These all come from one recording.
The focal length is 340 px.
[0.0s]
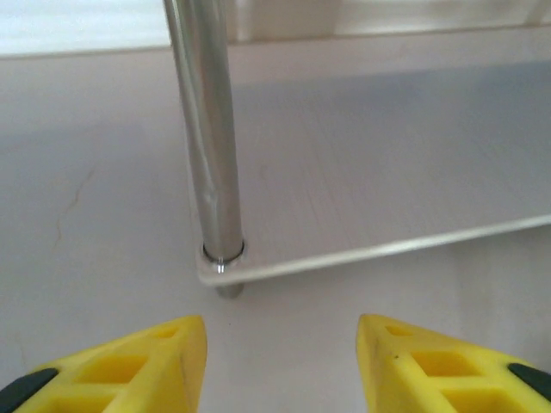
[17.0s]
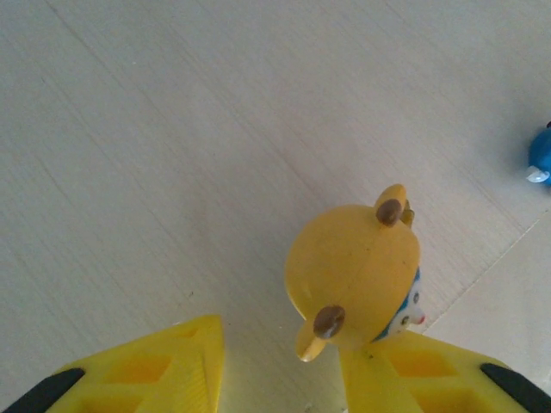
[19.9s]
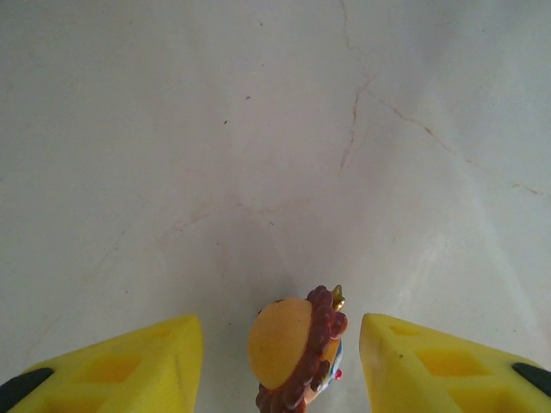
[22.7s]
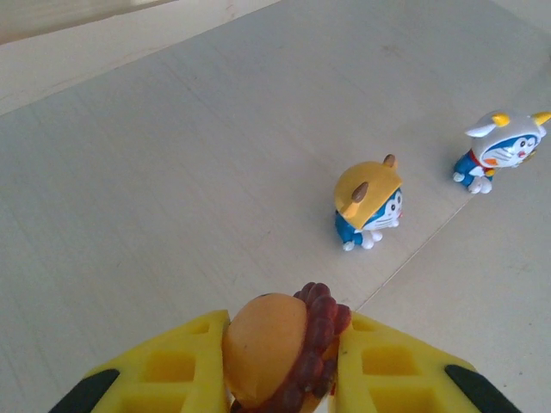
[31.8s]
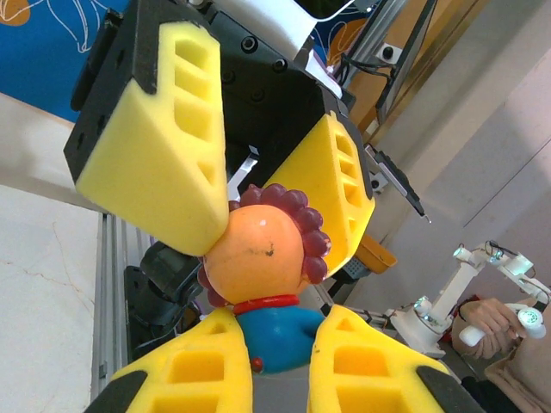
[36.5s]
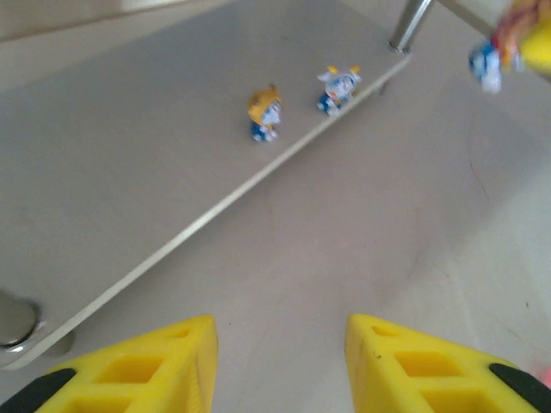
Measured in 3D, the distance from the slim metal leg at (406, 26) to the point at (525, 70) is thirty-three centimetres.
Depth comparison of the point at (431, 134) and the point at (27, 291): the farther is the point at (431, 134).
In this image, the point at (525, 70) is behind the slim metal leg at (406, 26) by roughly eighteen centimetres.
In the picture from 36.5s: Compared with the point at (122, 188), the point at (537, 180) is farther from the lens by eighteen centimetres.
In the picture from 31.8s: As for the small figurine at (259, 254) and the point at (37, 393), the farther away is the point at (37, 393).
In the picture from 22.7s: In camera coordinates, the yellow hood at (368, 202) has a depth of thirteen centimetres.
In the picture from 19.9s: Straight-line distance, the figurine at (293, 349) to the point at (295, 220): six centimetres.
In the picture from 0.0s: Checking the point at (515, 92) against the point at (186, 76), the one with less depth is the point at (186, 76).
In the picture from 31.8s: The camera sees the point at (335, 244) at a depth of twelve centimetres.
